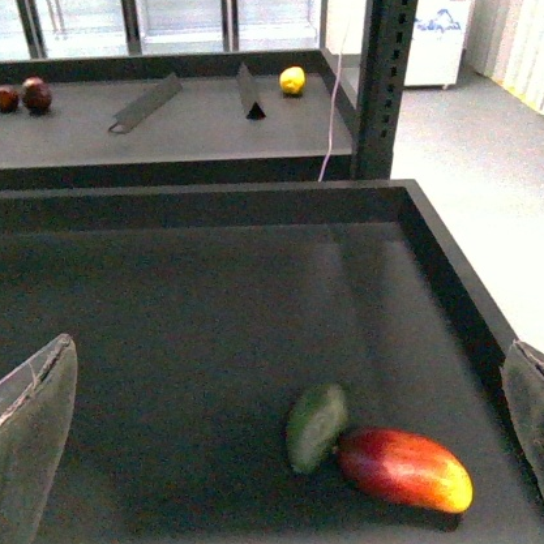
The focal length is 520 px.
**The small dark green fruit located at [315, 425]: offset from the fingertips, in the hand frame? In cm, please. Roughly is fine.**
right: 6 cm, down: 34 cm, forward: 27 cm

**The elongated red fruit located at [406, 467]: offset from the fingertips, in the hand frame? In cm, please. Roughly is fine.**
right: 13 cm, down: 34 cm, forward: 22 cm

